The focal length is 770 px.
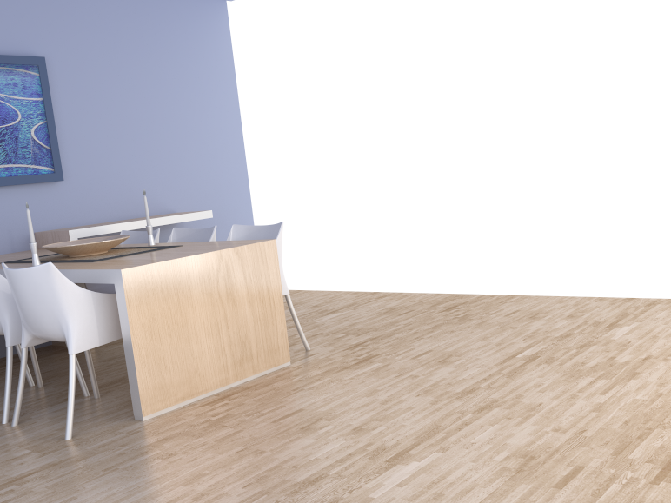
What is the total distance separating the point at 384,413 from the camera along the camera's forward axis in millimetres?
3313

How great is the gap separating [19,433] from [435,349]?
217 centimetres

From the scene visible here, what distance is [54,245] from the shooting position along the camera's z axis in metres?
4.68

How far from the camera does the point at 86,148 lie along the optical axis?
6.05m

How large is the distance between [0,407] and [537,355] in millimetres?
2851

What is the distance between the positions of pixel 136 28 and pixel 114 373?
3.12 metres

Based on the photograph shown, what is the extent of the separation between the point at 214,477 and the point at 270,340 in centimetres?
147

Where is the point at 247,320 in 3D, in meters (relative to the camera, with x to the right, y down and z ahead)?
(-0.47, 0.37, 4.12)

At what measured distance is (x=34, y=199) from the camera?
5.72 m

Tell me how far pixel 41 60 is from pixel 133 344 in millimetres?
3039

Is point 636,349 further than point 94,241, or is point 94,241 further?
point 94,241

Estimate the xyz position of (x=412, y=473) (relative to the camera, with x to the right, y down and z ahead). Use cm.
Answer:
(27, 77, 264)

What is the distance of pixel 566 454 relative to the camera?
8.67ft

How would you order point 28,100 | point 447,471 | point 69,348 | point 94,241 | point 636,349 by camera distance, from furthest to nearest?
1. point 28,100
2. point 94,241
3. point 636,349
4. point 69,348
5. point 447,471

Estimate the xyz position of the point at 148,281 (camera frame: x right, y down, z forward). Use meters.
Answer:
(-0.88, 0.14, 3.65)

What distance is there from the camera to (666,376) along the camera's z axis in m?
3.37

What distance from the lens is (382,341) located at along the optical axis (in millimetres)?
4670

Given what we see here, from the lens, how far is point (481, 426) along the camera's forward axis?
3024 millimetres

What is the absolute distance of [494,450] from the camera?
2.76m

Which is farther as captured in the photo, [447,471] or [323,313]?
[323,313]

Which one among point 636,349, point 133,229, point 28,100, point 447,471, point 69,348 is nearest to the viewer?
point 447,471

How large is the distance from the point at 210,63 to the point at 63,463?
4.61 meters
